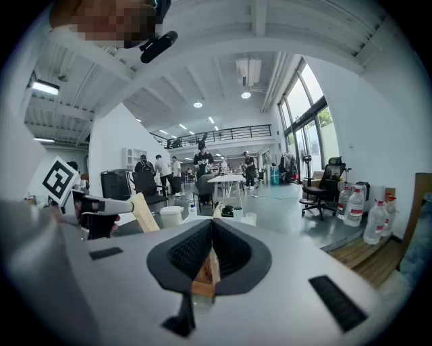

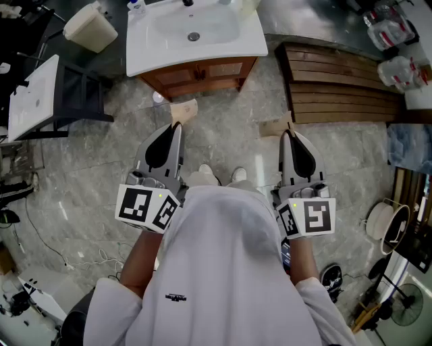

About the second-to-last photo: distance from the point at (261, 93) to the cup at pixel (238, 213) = 6.86 m
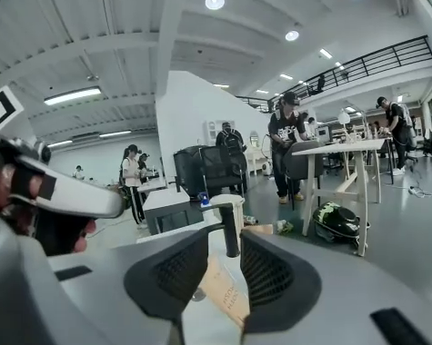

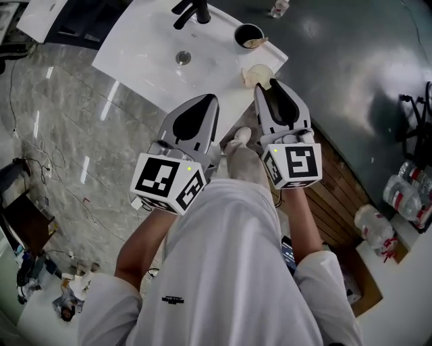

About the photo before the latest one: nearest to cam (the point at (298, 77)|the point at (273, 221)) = the point at (273, 221)
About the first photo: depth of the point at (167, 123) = 6.77 m
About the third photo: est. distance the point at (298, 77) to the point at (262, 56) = 2.10 m
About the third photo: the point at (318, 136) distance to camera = 3.16 m
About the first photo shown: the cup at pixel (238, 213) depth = 0.73 m
